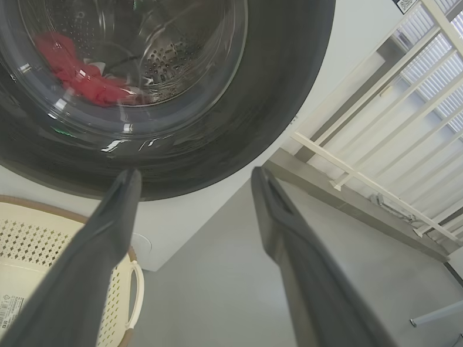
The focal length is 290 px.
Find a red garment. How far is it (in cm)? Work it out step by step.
Location: (105, 91)
Opposite edges: (34, 37), (117, 103)
Size in pixels = √((117 − 34)² + (103 − 37)²) = 106 px
Physical size ≈ 15.7 cm
Depth = focal length × physical size ÷ size in pixels = 290 × 15.7 ÷ 106 = 43.0 cm
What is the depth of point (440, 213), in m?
2.194
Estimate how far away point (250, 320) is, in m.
0.757
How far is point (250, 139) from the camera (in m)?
0.404
